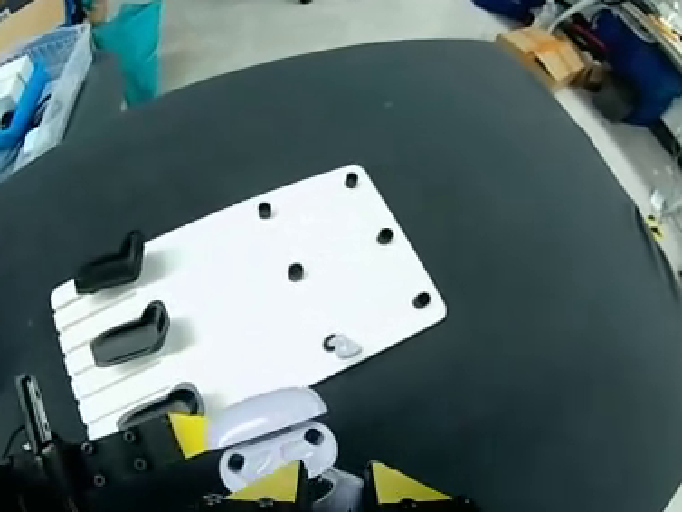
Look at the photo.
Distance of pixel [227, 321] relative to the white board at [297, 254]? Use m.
0.076 m
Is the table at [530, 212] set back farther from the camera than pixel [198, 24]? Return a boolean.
false
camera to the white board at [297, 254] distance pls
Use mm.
301 mm
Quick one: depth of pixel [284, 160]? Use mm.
349 mm
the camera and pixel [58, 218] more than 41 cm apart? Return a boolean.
false
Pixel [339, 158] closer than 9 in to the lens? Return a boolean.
false
